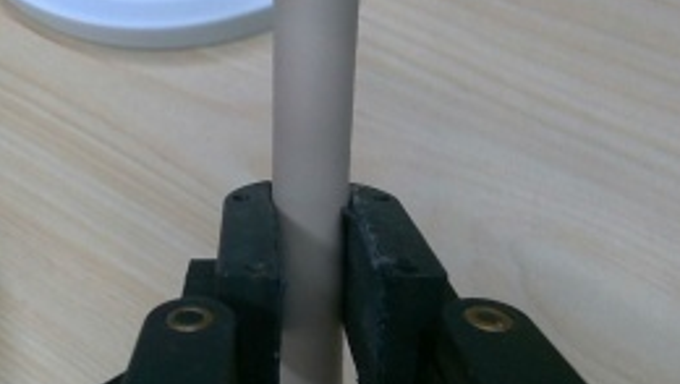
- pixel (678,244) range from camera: 7.3 inches
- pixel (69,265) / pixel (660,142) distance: 7.6 inches
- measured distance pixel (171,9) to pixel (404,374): 6.5 inches
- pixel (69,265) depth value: 7.0 inches
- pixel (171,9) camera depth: 7.7 inches
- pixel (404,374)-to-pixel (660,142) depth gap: 4.6 inches
